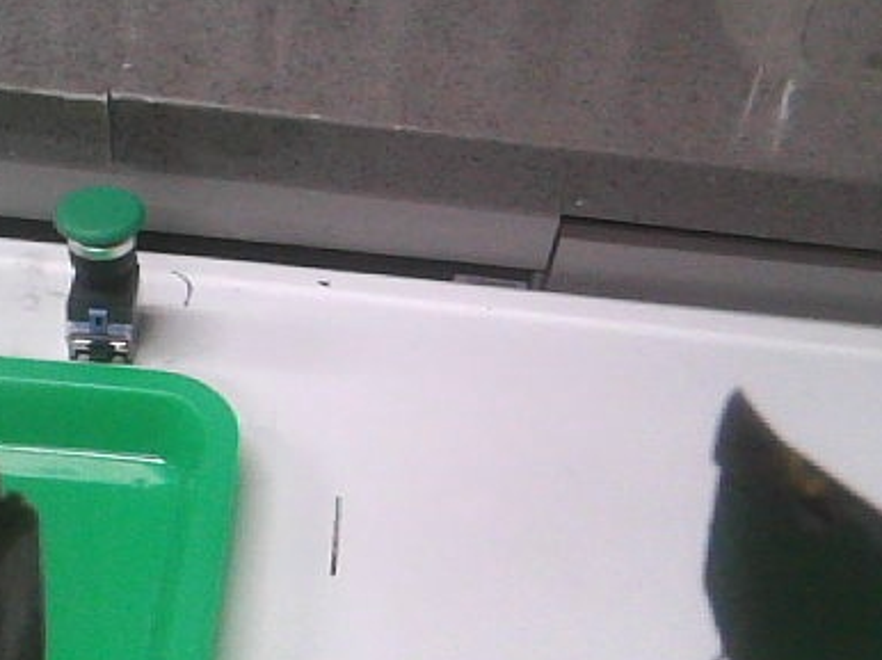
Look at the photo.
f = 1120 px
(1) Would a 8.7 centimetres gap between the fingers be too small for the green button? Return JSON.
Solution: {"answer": false}
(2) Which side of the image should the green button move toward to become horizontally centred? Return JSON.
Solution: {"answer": "right"}
